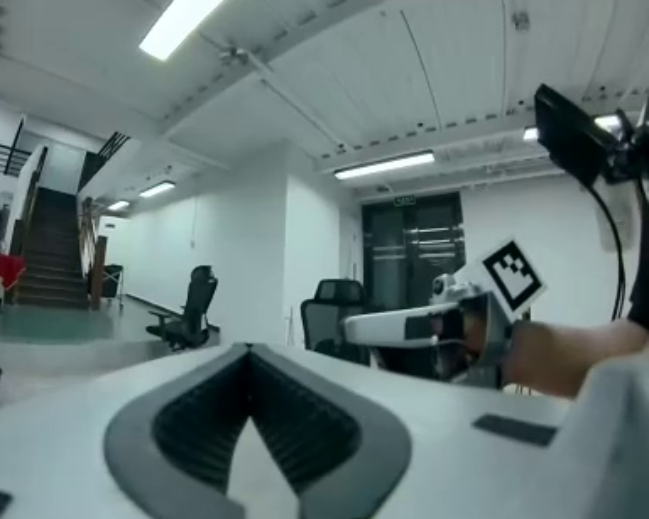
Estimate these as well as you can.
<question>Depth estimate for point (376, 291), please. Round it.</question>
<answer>The camera is 201 inches from point (376, 291).</answer>
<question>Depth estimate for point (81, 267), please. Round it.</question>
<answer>The camera is 138 inches from point (81, 267).</answer>
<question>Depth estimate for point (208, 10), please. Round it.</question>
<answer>The camera is 32 inches from point (208, 10).</answer>
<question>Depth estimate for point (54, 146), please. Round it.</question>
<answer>The camera is 185 inches from point (54, 146).</answer>
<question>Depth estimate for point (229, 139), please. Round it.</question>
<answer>The camera is 113 inches from point (229, 139).</answer>
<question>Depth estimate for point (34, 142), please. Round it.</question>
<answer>The camera is 164 inches from point (34, 142).</answer>
